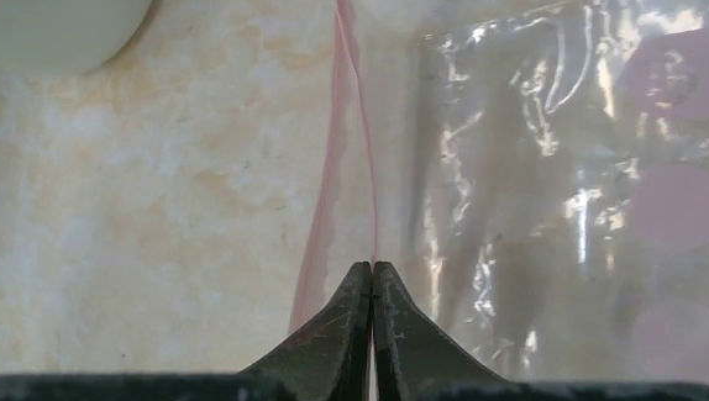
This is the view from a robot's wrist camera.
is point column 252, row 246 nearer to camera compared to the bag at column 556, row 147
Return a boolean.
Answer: False
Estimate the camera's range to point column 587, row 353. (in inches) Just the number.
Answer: 7.0
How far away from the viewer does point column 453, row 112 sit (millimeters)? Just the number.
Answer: 203
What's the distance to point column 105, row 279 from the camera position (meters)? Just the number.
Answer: 0.284
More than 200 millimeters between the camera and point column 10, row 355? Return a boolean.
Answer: True
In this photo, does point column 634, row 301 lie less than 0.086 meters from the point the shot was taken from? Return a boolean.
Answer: False
